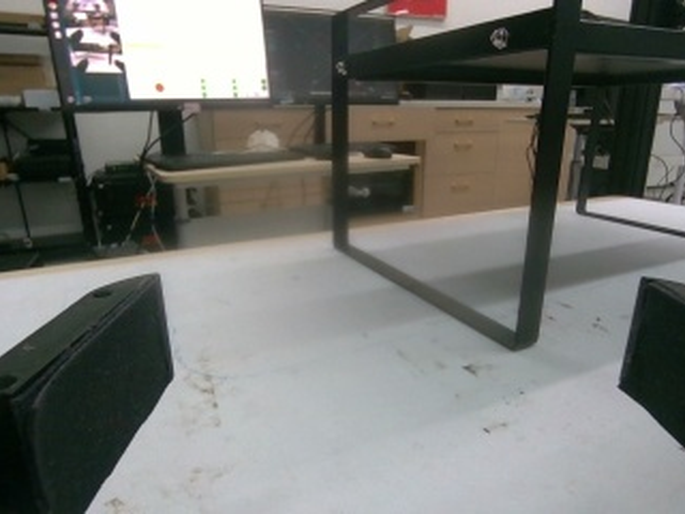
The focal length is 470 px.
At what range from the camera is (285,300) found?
0.950 ft

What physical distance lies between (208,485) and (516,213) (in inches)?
18.17

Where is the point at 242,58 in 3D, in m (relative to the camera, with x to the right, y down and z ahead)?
(-0.312, -0.623, 1.463)

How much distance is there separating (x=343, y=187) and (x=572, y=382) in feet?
0.784

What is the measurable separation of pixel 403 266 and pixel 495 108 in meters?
2.780

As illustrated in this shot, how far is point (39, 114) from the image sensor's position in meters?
2.575

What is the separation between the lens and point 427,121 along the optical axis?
8.795ft

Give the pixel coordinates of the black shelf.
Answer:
(579, 65)

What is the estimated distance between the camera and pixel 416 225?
0.467 meters

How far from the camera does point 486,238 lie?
41.9 centimetres

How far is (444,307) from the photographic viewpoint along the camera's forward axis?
0.890 ft

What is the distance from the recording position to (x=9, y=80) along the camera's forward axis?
236.8cm

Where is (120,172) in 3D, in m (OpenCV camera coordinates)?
(-1.201, -0.459, 2.527)

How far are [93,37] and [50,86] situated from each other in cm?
148.1

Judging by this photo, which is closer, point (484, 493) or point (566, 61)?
point (484, 493)

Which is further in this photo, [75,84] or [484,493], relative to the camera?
[75,84]

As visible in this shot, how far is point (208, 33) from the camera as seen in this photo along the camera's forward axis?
4.579 feet

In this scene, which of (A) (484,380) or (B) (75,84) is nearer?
(A) (484,380)
